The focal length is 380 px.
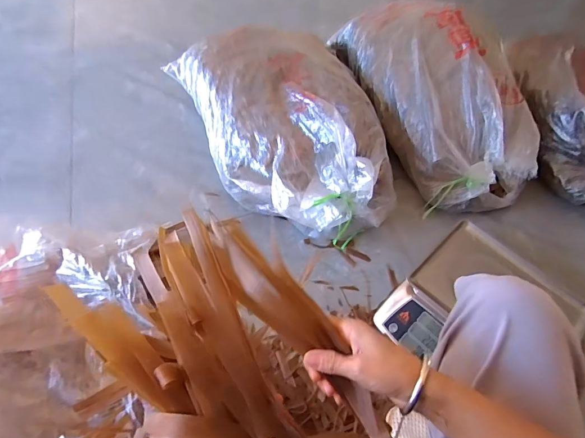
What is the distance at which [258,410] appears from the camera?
0.371 meters

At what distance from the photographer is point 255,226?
1053mm

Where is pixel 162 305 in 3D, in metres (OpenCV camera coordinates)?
(-0.122, 0.082, 0.373)

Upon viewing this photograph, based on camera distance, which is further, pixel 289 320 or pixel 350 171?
pixel 350 171

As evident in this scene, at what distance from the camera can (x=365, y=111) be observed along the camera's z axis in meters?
1.004

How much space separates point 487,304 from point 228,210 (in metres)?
0.766

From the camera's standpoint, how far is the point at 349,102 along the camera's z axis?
1.015 metres

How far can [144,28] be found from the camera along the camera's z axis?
1524mm

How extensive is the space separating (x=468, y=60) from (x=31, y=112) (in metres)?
1.298

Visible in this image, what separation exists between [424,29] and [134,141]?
92.2 cm

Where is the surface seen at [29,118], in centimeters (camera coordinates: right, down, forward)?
(-78.2, -30.2, 121.5)

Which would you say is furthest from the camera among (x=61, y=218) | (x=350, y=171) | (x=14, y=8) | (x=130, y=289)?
(x=14, y=8)

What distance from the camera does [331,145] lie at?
0.912 metres

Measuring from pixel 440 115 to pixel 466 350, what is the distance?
763 millimetres

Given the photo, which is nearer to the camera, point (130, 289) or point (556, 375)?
point (556, 375)

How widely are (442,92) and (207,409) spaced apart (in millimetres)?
987

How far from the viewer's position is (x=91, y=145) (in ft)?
3.828

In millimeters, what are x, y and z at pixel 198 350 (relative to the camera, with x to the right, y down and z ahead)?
(-88, 126, 373)

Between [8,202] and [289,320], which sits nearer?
[289,320]

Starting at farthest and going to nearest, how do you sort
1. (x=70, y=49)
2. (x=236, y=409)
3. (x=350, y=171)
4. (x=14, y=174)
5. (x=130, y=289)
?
1. (x=70, y=49)
2. (x=14, y=174)
3. (x=350, y=171)
4. (x=130, y=289)
5. (x=236, y=409)

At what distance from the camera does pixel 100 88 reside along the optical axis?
131.4 cm

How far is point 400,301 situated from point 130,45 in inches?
52.08

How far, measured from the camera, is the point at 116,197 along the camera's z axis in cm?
103.7
